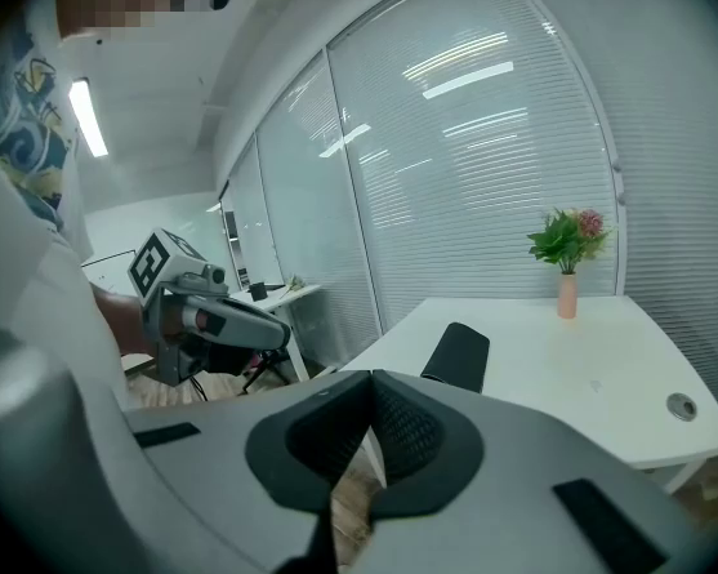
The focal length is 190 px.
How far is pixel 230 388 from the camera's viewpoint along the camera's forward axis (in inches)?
69.19

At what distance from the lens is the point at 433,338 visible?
55.2cm

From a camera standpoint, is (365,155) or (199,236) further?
(199,236)

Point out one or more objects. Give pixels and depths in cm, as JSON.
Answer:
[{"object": "mat", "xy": [458, 355], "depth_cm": 41.9}]

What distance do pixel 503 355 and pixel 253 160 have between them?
100.28 inches

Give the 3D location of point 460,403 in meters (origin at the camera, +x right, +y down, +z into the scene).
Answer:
(0.041, 0.049, 0.069)

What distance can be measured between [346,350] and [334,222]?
39.27 inches

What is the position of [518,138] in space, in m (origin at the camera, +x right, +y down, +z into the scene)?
(0.566, -0.532, 0.451)

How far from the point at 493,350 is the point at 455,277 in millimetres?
446

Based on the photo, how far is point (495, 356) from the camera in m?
0.391

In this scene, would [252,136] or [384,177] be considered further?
[252,136]

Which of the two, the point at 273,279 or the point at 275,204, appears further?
the point at 273,279

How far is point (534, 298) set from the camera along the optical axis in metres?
0.580

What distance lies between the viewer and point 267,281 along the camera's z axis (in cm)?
225.8

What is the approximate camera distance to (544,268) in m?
0.540

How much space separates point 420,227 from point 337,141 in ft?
2.413

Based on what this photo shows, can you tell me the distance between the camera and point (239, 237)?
2.640m

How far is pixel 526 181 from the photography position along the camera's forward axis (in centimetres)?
49.2
